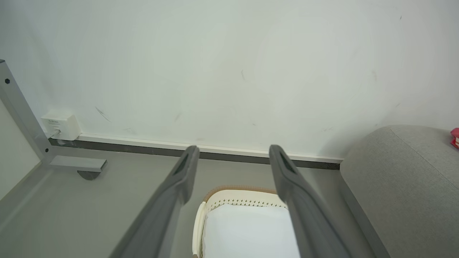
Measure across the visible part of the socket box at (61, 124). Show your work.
Actual span ~ 11.7 cm
Opposite edges: (54, 110), (69, 140)
Apparent span = sqrt((69 - 54)**2 + (140 - 110)**2) = 34 px
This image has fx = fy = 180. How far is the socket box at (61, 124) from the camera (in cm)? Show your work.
Distance from the camera = focal length * actual span / apparent span = 180 * 11.7 / 34 = 61.9 cm
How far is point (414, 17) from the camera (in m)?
0.461
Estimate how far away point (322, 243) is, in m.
0.055
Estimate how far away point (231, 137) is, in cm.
70.4
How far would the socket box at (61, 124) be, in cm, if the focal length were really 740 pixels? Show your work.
Distance from the camera = focal length * actual span / apparent span = 740 * 11.7 / 34 = 254.6 cm
